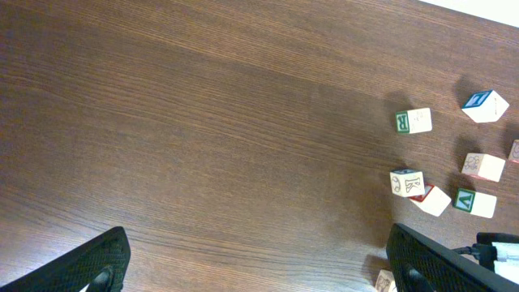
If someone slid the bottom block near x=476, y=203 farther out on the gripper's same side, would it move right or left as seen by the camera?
right
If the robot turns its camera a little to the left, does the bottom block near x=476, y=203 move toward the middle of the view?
no
